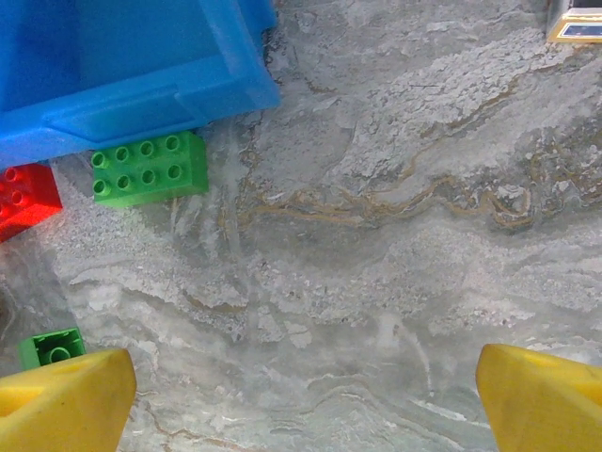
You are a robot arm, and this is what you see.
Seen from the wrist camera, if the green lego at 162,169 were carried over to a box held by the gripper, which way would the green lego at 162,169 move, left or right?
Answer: Right
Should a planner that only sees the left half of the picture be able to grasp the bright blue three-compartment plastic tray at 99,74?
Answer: Yes
